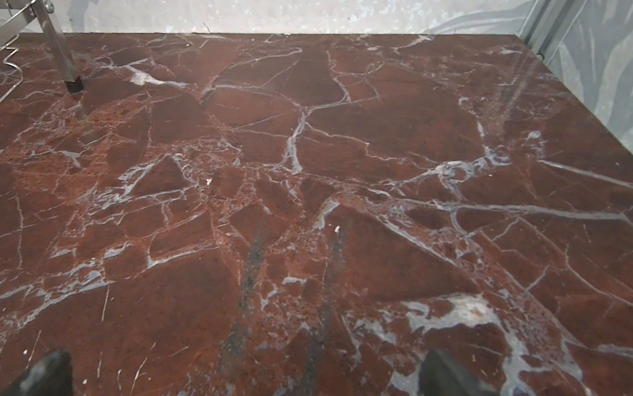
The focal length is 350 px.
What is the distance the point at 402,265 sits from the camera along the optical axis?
24.6 centimetres

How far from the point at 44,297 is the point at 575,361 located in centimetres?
30.1

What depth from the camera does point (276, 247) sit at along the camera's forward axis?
239mm

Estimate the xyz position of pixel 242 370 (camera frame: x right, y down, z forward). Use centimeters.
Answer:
(-4.1, 8.5, 19.1)

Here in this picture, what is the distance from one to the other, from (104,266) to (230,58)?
0.259 m

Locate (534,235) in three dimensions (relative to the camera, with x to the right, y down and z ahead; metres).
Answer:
(0.142, 0.022, 0.278)

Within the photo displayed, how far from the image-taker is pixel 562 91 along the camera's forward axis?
398 mm

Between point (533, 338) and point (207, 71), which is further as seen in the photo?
point (207, 71)

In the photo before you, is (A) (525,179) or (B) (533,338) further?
(A) (525,179)

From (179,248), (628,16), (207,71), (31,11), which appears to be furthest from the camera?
(628,16)

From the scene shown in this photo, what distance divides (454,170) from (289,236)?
5.80 inches

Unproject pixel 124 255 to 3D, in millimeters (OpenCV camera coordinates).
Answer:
(-128, 37, 217)

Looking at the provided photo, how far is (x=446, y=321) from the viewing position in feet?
0.748

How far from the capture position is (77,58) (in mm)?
353

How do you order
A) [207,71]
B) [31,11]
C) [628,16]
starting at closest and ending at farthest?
[31,11] < [207,71] < [628,16]

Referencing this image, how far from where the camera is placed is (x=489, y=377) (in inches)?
8.39

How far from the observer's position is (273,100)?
0.342 metres

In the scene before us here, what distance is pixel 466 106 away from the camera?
1.204 ft

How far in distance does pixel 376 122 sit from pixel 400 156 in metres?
0.044

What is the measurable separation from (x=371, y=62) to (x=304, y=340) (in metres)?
0.299

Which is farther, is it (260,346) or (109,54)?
(109,54)

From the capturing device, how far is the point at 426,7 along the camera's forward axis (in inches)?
18.33

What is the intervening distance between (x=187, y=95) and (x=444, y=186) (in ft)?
0.800
